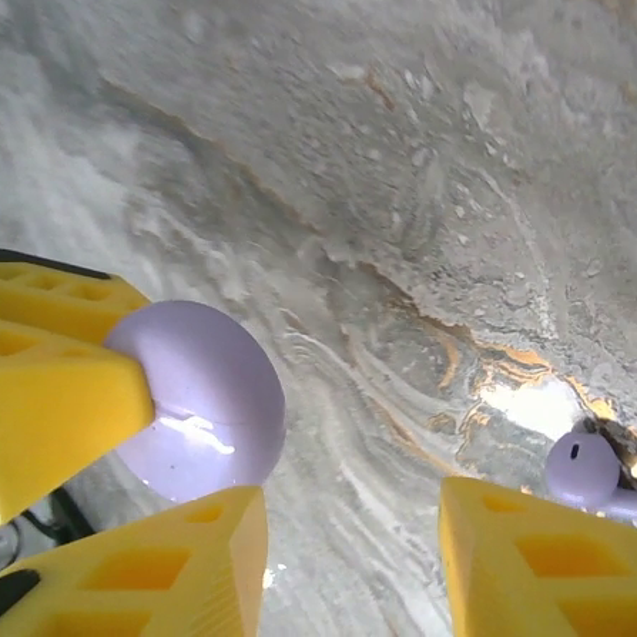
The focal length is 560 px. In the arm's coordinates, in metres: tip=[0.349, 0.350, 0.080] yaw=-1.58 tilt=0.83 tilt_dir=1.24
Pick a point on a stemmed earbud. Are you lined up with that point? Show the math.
Stemmed earbud: pixel (583, 469)
Where the gripper would land if it went straight down: (533, 400)
Offset right in the picture ≈ 0.017 m
Offset up in the picture ≈ -0.009 m
Picture right, in the arm's axes = (cos(yaw), sin(yaw)) = (cos(-1.58), sin(-1.58)) = (-0.009, -1.000)
Picture up, in the arm's axes = (-sin(yaw), cos(yaw)) = (1.000, -0.009)
Move = offset right · picture right + offset up · picture up = 0.017 · (-0.009, -1.000) + (-0.009) · (1.000, -0.009) = (-0.009, -0.017) m
Target = tip + move = (0.349, 0.350) + (-0.009, -0.017) = (0.340, 0.333) m
Distance to move = √((-0.009)² + (-0.017)²) = 0.019 m
Lined up (within 0.02 m)? 0.019 < 0.02, so yes
